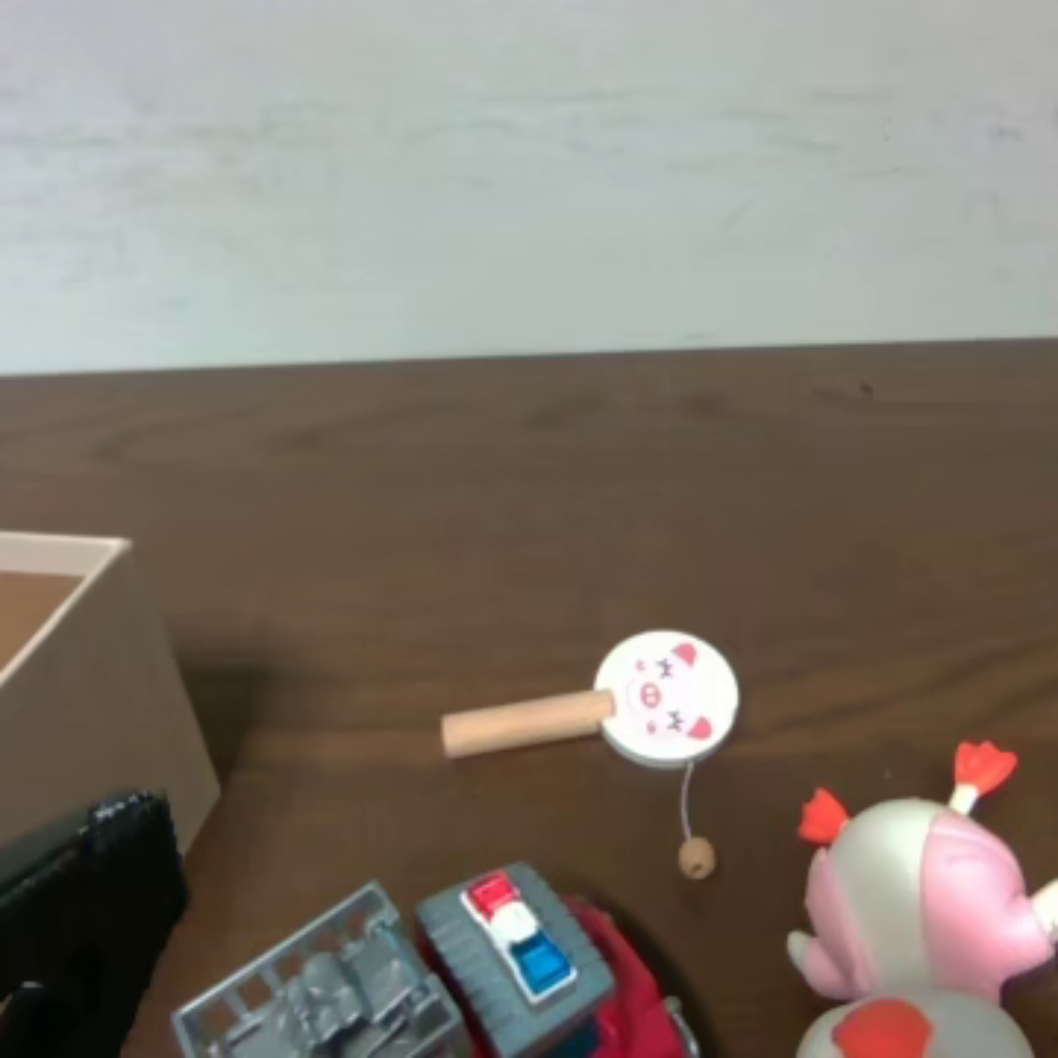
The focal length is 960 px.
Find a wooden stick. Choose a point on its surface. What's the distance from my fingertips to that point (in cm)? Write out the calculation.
Where the fingertips would meet: pixel (612, 875), depth ≈ 9.5 cm
Wooden stick: pixel (559, 718), depth ≈ 32.6 cm
Forward = object depth − fingertip depth = 32.6 − 9.5 = 23.1 cm
Right of the fingertips ≈ -1.8 cm
Down from the fingertips ≈ 3.1 cm
Distance = √(forward² + right² + down²) = √(23.1² + (-1.8)² + 3.1²) = 23.4 cm
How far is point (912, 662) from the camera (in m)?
0.36
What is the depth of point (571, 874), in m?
0.29
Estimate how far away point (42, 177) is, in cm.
53.7
